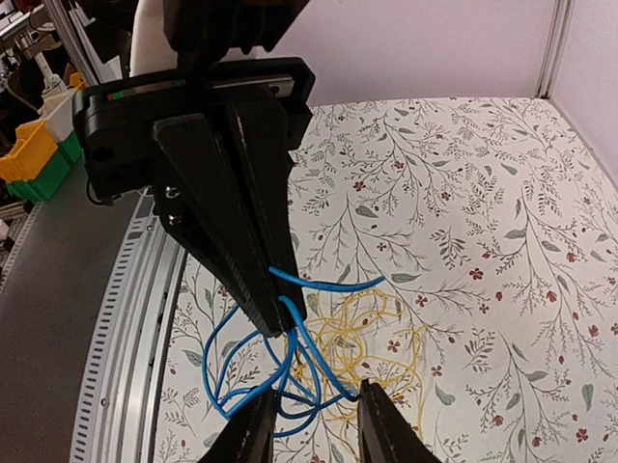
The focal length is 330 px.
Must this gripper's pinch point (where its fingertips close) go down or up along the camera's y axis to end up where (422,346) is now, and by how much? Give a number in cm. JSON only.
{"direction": "down", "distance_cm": 7.2}

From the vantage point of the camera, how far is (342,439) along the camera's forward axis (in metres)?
0.276

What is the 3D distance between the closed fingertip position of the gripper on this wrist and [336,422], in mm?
241

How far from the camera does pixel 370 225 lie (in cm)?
42.9

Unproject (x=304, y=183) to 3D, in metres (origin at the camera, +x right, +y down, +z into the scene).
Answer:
(-0.008, -0.069, 0.492)

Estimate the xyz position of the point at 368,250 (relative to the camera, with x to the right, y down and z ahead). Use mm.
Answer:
(73, 26, 407)

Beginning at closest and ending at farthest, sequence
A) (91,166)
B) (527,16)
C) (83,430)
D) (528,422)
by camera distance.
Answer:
(91,166)
(528,422)
(83,430)
(527,16)

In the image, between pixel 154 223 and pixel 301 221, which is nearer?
pixel 301 221

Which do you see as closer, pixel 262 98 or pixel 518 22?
pixel 262 98

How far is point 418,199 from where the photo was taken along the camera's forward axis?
44.3cm

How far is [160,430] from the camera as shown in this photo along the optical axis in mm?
299

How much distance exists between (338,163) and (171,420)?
1.403 ft

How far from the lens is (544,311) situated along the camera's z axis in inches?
12.33

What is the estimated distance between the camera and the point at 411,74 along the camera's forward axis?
2.019ft

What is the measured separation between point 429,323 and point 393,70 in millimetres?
513

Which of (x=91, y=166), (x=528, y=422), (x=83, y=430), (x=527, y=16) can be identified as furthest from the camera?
(x=527, y=16)

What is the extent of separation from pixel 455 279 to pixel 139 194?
53.2cm

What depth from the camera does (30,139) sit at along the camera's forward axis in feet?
1.647

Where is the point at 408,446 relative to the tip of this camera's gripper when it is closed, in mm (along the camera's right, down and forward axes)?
(20, -5, -34)

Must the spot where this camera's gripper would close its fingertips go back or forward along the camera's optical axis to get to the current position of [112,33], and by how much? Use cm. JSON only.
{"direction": "forward", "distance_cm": 6.7}

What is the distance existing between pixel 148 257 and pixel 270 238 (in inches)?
16.41

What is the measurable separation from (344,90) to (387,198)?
0.325 metres

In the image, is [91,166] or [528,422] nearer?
[91,166]

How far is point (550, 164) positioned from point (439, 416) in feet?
1.438

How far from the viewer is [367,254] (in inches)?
15.87

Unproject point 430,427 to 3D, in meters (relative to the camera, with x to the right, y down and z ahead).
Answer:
(0.118, 0.195, 0.269)

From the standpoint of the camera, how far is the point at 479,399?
0.902 feet
